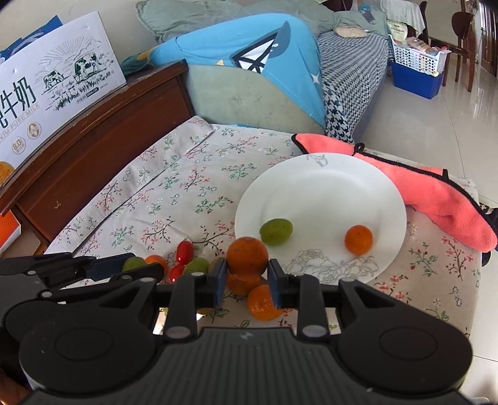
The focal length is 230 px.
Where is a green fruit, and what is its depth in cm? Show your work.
Pixel: (275, 232)
Edge pixels: (260, 235), (292, 227)
Size in pixels = sqrt((292 - 260)^2 + (235 - 227)^2) = 33 px
Real size: about 3.5 cm
Depth = focal length * real size / size in pixels = 230 * 3.5 / 33 = 24.4 cm
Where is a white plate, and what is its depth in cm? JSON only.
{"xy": [326, 193], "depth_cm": 28.2}
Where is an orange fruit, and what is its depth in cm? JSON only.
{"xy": [358, 239], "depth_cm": 20.4}
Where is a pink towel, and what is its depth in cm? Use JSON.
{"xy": [426, 189], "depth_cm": 21.0}
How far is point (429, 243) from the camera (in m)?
0.21
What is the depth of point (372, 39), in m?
0.99
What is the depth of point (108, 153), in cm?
38.0
